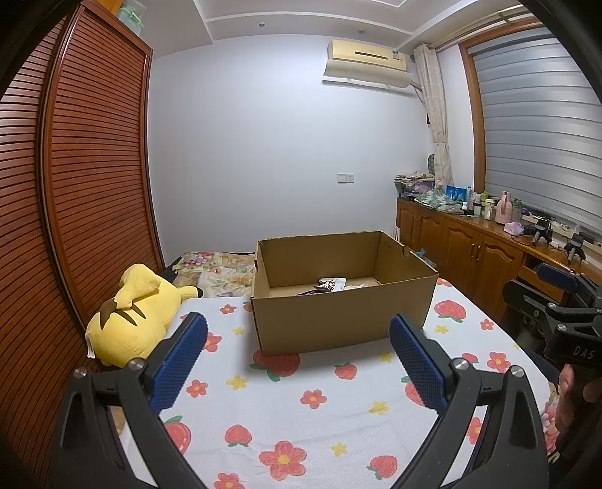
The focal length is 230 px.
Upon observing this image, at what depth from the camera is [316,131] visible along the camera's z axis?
195.8 centimetres

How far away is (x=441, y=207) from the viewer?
162.4 cm

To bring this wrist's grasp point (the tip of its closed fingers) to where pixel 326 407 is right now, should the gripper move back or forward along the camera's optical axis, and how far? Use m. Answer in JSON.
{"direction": "forward", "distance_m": 0.128}

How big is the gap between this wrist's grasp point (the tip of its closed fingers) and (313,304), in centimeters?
19.3

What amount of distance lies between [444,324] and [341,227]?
1987 millimetres

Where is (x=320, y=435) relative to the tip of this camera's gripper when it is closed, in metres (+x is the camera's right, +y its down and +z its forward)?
(0.026, 0.195, 0.088)

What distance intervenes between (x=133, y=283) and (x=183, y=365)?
687 millimetres

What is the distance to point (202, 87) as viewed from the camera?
1647 millimetres

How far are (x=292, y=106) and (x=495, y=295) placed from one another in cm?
222.0

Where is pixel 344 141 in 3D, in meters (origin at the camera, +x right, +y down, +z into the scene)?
(0.428, -1.035, 2.019)

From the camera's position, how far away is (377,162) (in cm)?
212.9

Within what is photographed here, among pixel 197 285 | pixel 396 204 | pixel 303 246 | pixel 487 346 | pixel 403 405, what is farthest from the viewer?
pixel 396 204

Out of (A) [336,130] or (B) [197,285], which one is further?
(A) [336,130]

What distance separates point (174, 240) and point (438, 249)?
2491mm

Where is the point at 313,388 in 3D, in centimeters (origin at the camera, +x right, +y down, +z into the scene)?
(2.0, 20.1, 29.2)

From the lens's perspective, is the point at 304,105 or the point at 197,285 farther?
the point at 304,105

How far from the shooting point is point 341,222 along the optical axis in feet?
7.577

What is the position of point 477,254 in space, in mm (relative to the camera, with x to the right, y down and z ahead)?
(1205, 30, 1231)

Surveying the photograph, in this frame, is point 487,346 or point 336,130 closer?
point 487,346

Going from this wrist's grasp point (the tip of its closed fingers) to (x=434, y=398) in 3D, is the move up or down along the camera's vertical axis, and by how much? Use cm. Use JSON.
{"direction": "down", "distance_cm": 1.7}

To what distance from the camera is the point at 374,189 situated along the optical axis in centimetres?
222.4

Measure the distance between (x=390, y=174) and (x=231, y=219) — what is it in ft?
5.504

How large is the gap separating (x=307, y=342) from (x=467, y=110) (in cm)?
227.0

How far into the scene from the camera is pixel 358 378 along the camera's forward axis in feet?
0.992

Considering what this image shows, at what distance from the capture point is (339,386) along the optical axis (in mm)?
290

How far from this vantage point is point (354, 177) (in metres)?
2.158

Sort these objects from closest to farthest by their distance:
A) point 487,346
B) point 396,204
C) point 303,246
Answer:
point 487,346
point 303,246
point 396,204
